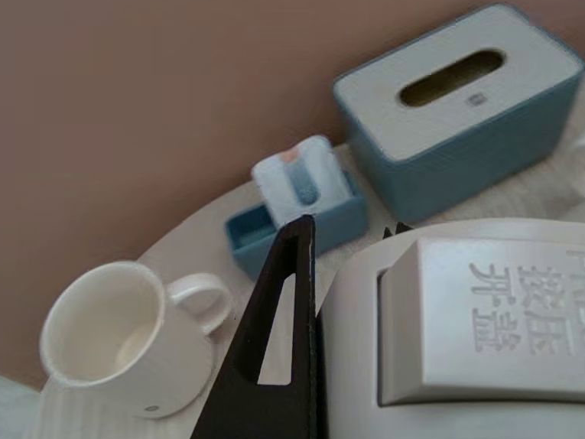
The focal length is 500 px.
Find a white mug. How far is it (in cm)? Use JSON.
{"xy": [154, 373], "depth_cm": 33.9}
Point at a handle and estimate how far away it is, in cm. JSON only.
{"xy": [195, 284], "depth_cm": 36.2}
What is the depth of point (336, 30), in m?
0.418
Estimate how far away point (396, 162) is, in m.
0.376
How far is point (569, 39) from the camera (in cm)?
50.9
